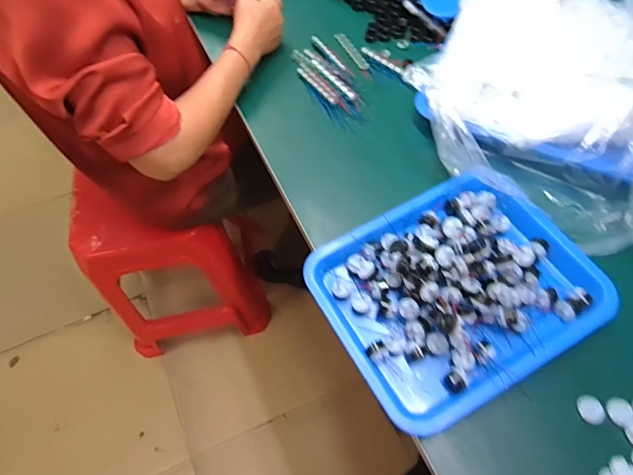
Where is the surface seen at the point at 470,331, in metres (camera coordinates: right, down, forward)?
(0.163, 0.100, 0.462)

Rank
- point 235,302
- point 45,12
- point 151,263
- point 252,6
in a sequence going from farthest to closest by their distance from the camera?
point 235,302, point 151,263, point 252,6, point 45,12

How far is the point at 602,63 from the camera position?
563 millimetres

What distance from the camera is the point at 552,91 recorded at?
597 millimetres

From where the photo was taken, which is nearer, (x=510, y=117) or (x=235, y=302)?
(x=510, y=117)

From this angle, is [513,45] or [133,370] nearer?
[513,45]

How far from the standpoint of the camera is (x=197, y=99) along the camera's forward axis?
1.965ft

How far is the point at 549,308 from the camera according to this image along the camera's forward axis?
479 mm

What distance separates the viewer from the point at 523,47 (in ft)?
1.966

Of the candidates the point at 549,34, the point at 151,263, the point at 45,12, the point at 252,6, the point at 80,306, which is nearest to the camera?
the point at 45,12

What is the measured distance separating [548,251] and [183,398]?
3.345 ft

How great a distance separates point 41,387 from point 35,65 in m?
1.237

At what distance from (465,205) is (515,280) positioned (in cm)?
11.0

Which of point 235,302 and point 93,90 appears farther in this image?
point 235,302

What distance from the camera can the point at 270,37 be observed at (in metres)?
0.694

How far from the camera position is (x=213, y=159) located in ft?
2.486

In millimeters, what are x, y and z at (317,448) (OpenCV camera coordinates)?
(3, 560, 1139)

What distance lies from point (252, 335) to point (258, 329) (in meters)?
0.027

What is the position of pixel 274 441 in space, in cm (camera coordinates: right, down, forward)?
(-10.8, 52.4, 110.0)

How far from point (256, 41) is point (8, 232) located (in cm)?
140.9

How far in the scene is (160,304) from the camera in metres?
1.365

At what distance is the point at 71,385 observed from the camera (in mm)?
1384

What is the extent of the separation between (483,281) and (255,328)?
2.998 feet
